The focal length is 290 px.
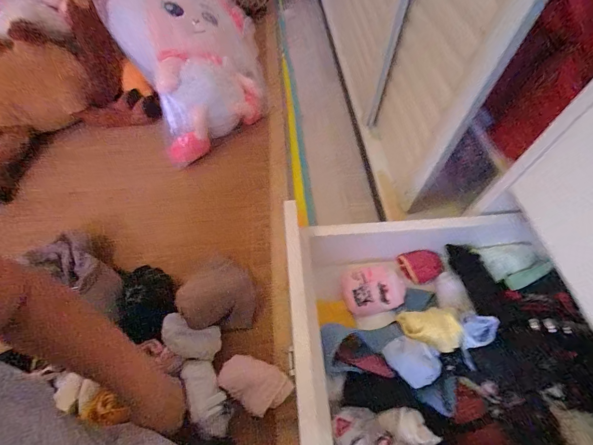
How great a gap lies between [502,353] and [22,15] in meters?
1.308

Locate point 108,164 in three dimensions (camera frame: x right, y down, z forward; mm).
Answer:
(-488, -151, 744)

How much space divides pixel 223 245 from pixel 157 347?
253 mm

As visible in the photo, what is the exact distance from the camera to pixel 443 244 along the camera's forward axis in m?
0.504

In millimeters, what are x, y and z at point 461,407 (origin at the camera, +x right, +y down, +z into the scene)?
(225, 251, 391)

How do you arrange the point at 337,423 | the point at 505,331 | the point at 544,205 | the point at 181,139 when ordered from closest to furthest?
the point at 337,423, the point at 544,205, the point at 505,331, the point at 181,139

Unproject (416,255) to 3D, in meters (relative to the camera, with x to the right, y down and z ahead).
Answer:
(0.215, 0.059, 0.517)

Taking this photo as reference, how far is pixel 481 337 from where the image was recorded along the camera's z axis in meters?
0.407

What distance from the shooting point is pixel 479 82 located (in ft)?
1.327

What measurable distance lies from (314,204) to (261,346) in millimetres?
355

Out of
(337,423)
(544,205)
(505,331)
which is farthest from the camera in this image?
(505,331)

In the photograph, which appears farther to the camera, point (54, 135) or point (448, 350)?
point (54, 135)

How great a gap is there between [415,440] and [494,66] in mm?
483

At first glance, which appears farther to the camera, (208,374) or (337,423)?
(208,374)

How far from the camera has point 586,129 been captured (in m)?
0.320

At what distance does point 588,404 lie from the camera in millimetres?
385

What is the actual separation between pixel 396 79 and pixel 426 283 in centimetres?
48.0

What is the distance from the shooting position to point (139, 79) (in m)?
0.783

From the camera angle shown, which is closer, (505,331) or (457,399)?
(457,399)

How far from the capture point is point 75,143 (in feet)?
2.412

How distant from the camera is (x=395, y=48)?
64.8 centimetres

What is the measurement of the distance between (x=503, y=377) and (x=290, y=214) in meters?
0.389

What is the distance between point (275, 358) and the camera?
492mm
